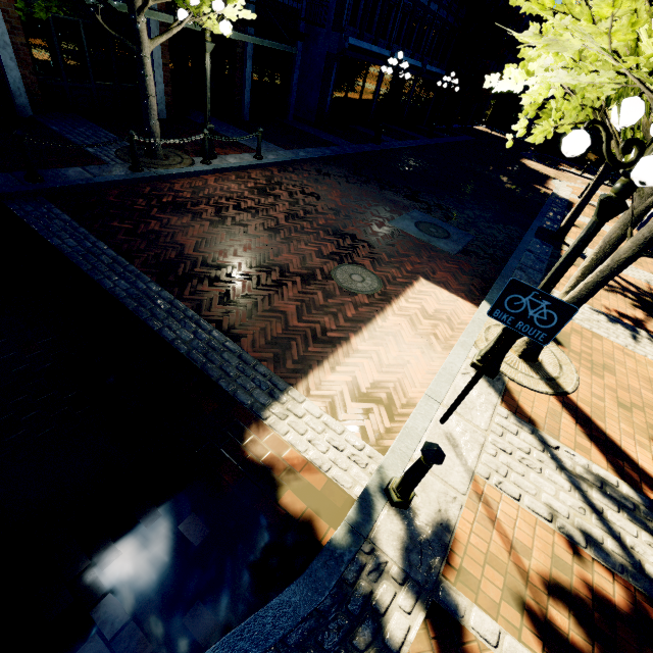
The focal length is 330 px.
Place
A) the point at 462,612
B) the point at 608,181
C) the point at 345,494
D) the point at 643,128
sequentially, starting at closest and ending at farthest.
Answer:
the point at 462,612
the point at 345,494
the point at 643,128
the point at 608,181

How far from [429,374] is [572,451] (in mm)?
1962

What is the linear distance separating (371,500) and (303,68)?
2012 centimetres

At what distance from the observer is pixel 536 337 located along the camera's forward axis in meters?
2.95

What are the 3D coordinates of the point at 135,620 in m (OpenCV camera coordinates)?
(-1.34, 2.07, 2.29)

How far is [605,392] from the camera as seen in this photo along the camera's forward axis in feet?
17.4

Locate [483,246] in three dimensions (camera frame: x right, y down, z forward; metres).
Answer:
(4.52, -2.31, 9.41)

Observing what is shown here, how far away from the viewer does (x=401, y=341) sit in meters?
5.31

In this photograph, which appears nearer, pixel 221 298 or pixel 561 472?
pixel 561 472

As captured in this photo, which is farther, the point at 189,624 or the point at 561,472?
the point at 561,472

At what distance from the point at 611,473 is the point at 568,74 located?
4.45 metres

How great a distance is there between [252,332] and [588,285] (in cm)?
464

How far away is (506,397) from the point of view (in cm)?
468

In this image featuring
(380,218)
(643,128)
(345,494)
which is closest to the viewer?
(345,494)

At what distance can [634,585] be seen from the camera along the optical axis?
3088mm

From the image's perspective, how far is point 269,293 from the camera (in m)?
5.50

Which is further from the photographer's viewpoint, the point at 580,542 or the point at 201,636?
the point at 580,542

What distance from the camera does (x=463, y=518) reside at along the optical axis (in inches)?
127

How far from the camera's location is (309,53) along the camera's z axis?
636 inches

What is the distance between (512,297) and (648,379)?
5212 mm

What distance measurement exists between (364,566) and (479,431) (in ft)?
7.21

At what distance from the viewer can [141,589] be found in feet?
7.94

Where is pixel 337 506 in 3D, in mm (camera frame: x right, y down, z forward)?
(104, 1743, 3160)
